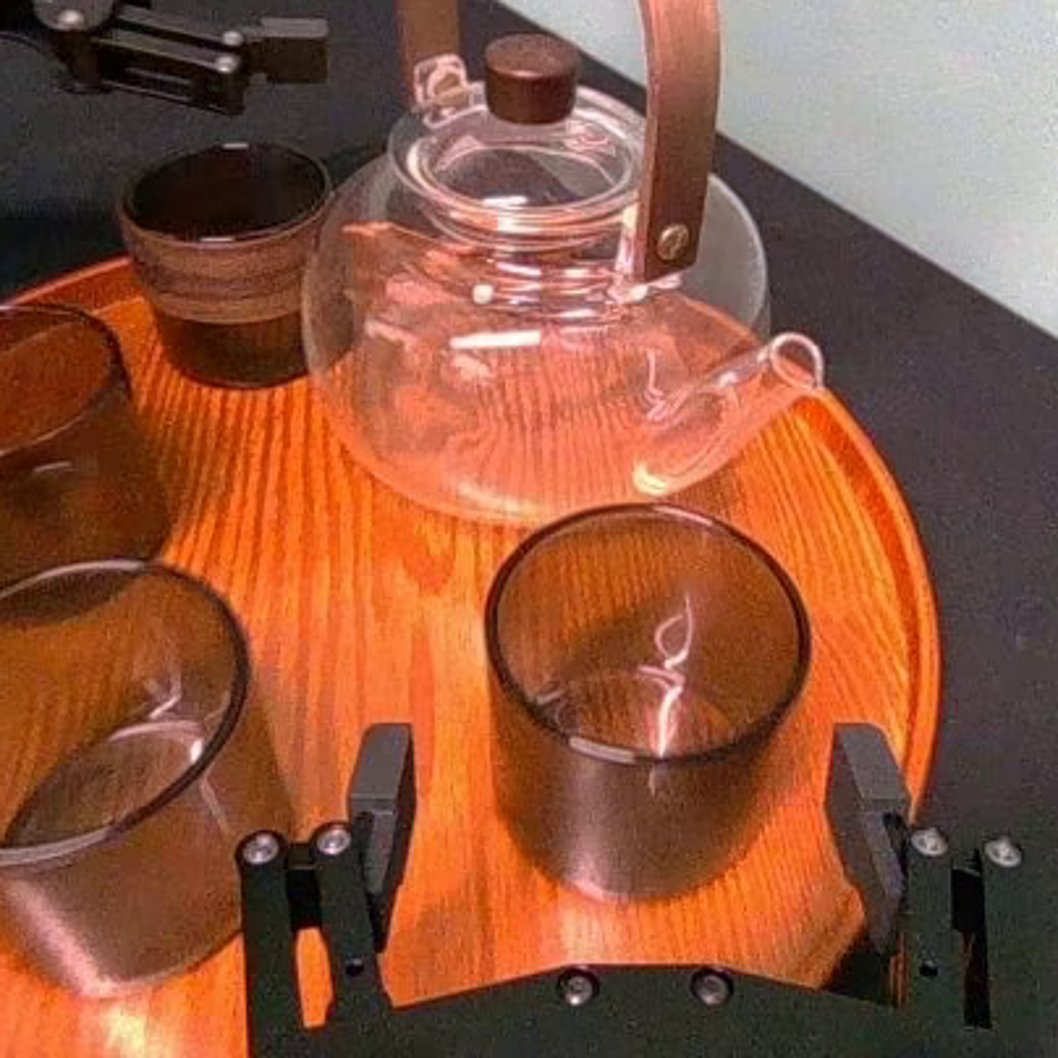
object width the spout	2.0 centimetres
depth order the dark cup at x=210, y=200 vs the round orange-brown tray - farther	The dark cup
